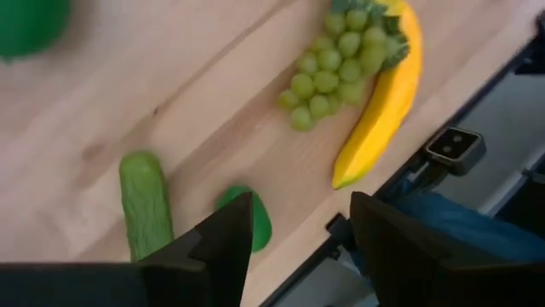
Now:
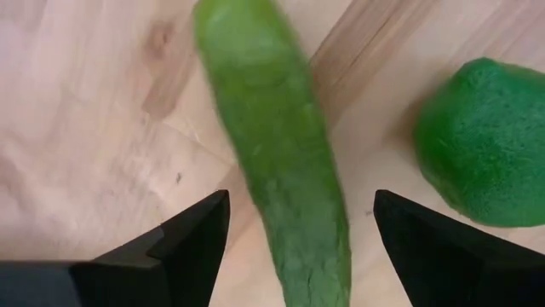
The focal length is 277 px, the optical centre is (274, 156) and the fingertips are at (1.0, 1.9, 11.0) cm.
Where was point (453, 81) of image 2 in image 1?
[229, 192]
